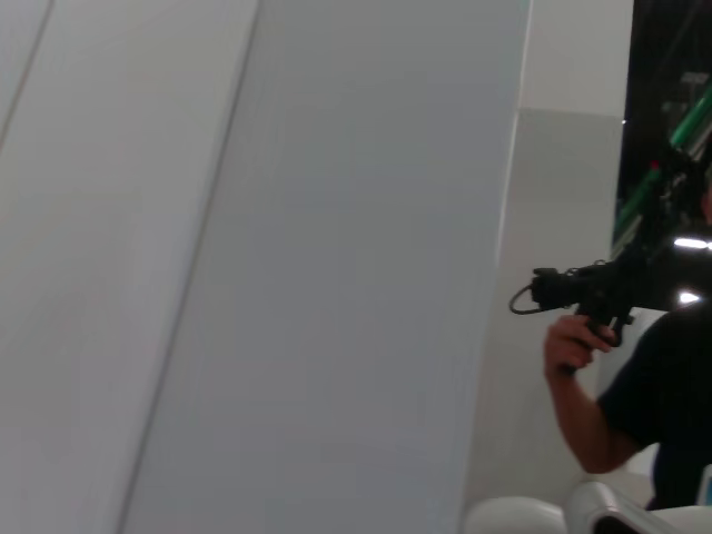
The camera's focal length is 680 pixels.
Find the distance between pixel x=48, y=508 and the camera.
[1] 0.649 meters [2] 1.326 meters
[1] 0.649 meters
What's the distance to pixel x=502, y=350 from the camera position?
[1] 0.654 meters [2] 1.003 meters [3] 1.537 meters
[3] 1.537 meters
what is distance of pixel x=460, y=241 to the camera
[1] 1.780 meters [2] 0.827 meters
[2] 0.827 meters
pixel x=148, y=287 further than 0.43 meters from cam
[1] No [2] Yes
[2] Yes
